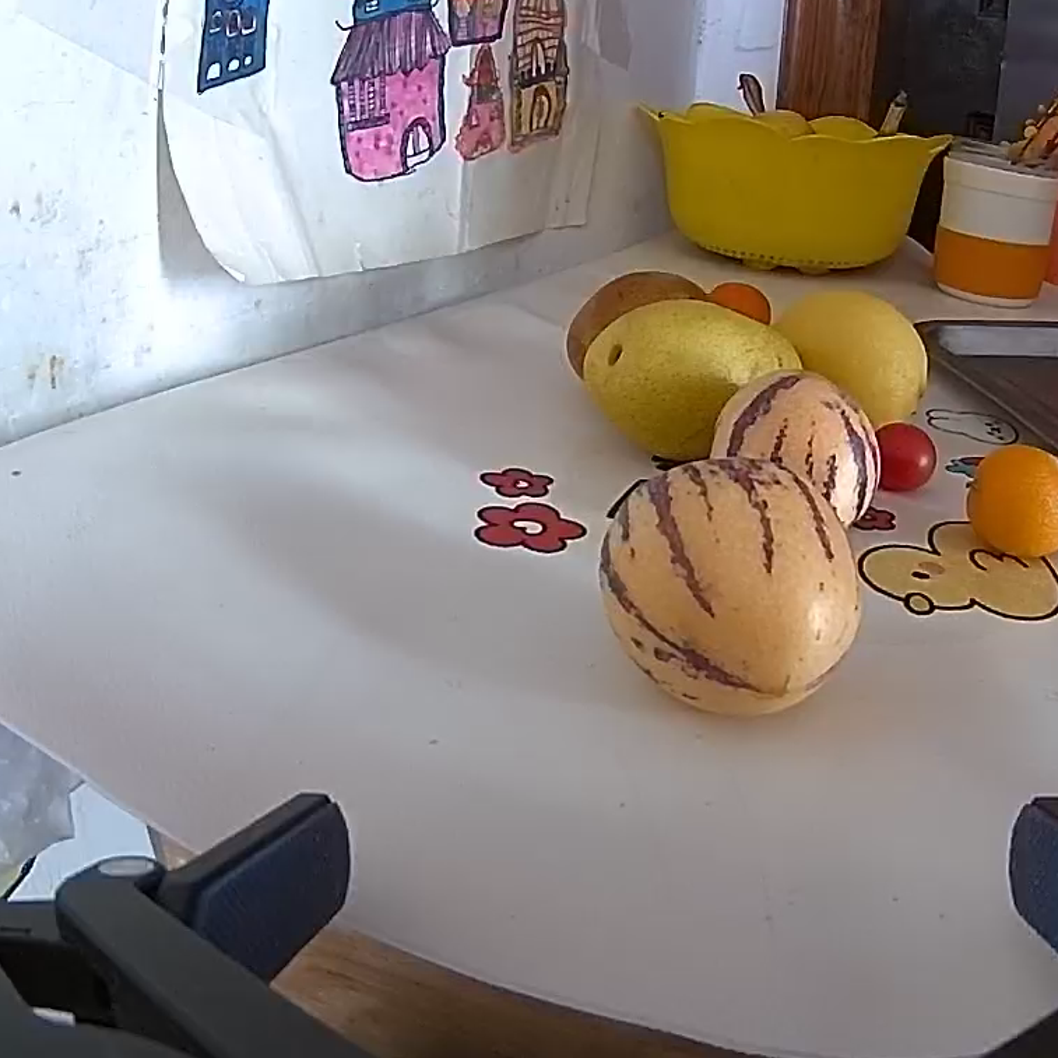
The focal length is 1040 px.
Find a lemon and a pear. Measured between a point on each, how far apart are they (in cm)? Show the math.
Lemon: at (861, 355), depth: about 35.2 cm
Pear: at (682, 376), depth: about 31.6 cm
Gap across the image: about 6.4 cm
Depth gap = 35.2 - 31.6 = 3.6 cm
Distance = sqrt(gap across the image^2 + depth gap^2) = sqrt(6.4^2 + 3.6^2) = 7.3 cm
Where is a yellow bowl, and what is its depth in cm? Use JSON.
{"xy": [791, 187], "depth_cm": 61.7}
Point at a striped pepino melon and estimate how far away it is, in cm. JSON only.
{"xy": [731, 586], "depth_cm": 19.1}
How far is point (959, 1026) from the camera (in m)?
0.144
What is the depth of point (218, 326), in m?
0.338
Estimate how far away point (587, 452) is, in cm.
34.4
